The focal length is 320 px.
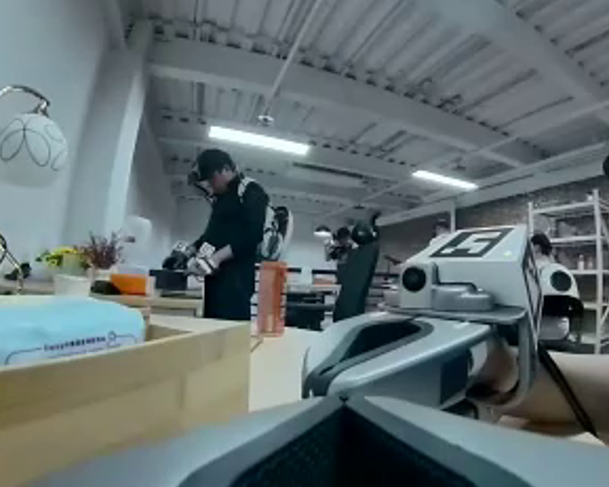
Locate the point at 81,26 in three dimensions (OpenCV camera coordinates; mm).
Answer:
(-1425, -1360, 1583)

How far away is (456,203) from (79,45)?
16.311 feet

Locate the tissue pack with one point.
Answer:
(5, 329)

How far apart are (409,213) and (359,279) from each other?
11.480ft

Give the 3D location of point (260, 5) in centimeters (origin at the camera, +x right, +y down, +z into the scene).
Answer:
(-39.1, -194.0, 225.9)

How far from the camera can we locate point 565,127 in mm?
3101

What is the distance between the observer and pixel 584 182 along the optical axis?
10.898 ft

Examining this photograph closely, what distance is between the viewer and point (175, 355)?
0.174m

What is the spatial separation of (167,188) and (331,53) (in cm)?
308.1

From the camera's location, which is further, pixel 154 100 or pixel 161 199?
pixel 161 199

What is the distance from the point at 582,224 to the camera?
10.473 ft

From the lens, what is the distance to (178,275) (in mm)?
1537

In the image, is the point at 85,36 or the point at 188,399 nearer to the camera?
the point at 188,399

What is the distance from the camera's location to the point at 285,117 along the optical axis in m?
3.853

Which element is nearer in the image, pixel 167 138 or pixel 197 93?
pixel 197 93

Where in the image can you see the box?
[57, 412]

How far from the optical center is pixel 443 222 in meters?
4.714

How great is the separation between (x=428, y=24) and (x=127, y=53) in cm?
250.1

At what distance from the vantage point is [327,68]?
3016 millimetres
